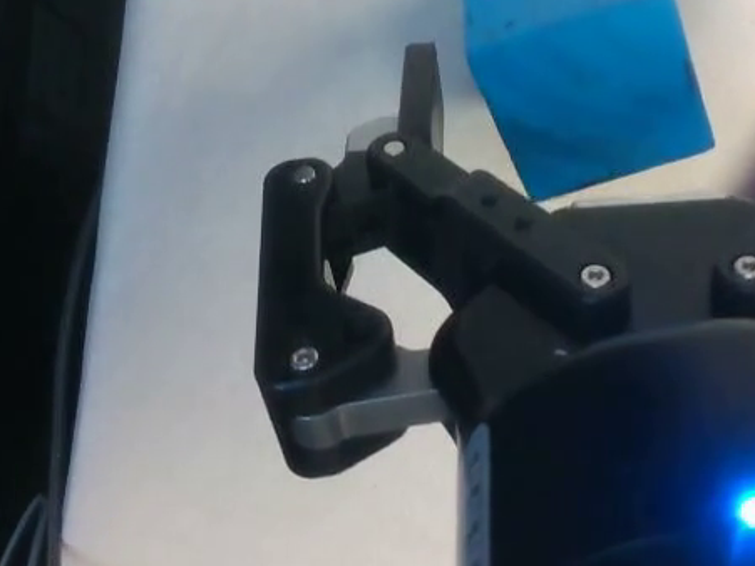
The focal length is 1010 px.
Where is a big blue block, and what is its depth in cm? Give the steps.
Pixel: (576, 42)
Endpoints: (480, 87), (680, 20)
Span in pixels = sqrt((680 - 480)^2 + (87 - 20)^2) = 211 px
Actual span: about 4.9 cm
Depth = focal length * actual span / span in pixels = 1010 * 4.9 / 211 = 23.5 cm
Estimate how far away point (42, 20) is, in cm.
100.8
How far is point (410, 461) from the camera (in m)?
0.407
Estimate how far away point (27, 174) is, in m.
1.101
